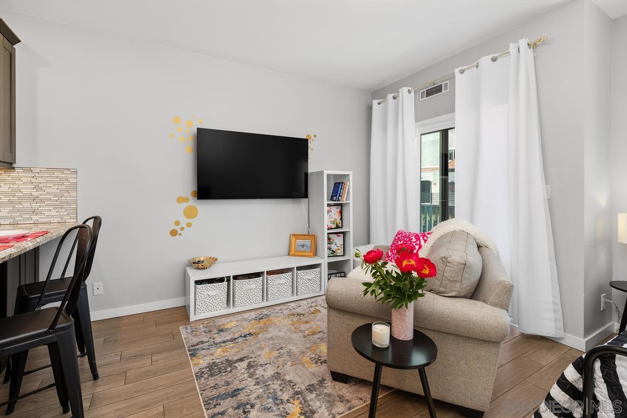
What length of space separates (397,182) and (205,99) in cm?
237

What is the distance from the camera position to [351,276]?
8.25 feet

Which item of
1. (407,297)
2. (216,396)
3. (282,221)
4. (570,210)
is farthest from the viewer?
(282,221)

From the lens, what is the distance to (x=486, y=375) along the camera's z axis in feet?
4.97

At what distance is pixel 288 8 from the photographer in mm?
2439

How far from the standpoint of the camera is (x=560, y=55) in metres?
2.43

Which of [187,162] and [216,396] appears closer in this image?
[216,396]

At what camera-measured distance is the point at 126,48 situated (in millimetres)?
2881

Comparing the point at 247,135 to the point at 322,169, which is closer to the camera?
the point at 247,135

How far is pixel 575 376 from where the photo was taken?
1.07 m

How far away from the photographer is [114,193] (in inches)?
112

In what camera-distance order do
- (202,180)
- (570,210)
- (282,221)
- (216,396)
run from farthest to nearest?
1. (282,221)
2. (202,180)
3. (570,210)
4. (216,396)

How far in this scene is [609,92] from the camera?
8.37ft

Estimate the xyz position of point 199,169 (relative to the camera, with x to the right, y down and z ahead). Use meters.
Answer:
(-1.14, -0.40, 3.11)

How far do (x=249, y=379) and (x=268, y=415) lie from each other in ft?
1.16

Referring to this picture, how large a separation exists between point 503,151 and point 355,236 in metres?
2.11

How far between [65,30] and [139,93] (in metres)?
0.70

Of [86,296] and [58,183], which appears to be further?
[58,183]

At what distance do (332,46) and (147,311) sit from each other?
3.17 meters

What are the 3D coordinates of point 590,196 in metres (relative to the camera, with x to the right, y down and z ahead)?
(2.11, -0.10, 2.37)

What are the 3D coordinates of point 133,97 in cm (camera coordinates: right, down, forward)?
(-169, -104, 292)

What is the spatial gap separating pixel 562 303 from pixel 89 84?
4371 millimetres

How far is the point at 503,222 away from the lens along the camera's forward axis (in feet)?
8.96
